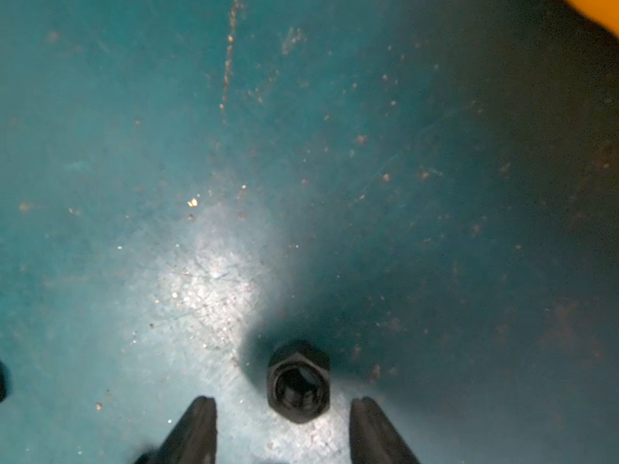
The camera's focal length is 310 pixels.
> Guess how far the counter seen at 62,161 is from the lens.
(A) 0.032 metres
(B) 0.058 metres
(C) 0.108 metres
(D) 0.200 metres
C
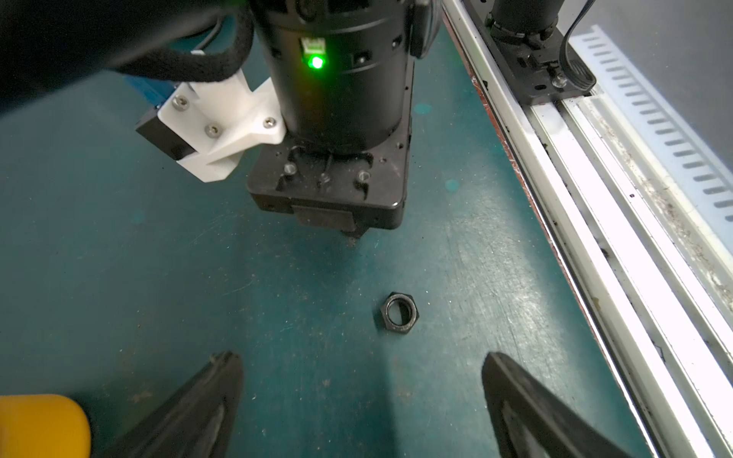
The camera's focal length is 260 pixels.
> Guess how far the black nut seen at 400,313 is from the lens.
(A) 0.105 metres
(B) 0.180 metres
B
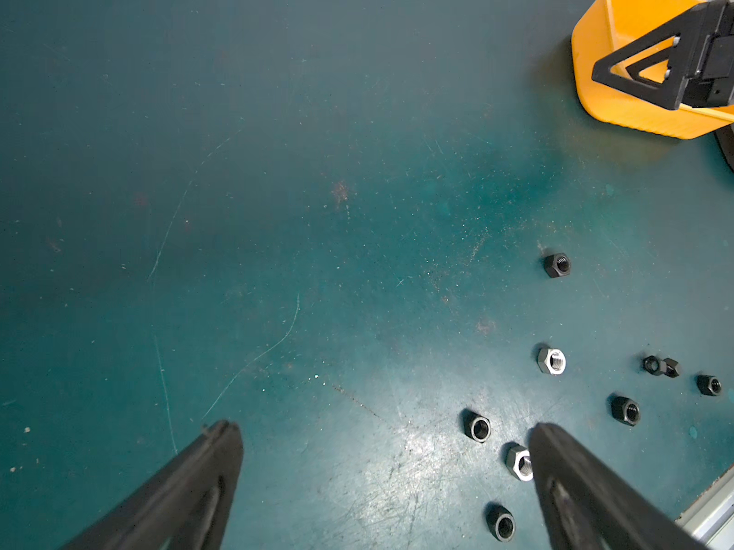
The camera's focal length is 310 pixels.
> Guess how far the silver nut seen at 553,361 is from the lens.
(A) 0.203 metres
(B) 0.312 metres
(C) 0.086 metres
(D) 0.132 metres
B
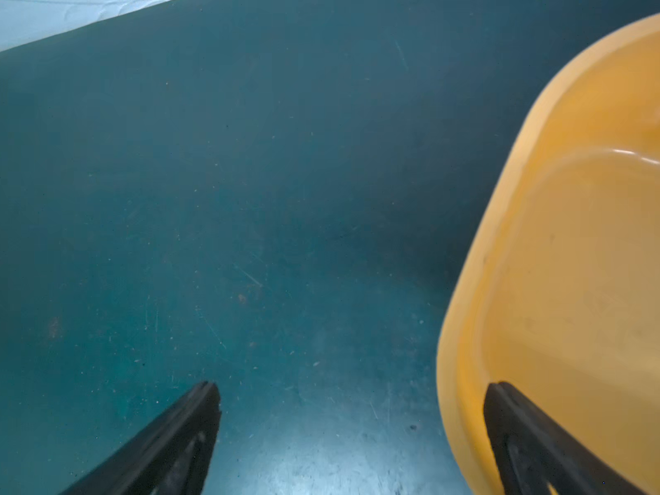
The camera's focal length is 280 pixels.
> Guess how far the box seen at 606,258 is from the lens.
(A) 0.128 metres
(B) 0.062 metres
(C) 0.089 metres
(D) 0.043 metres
A
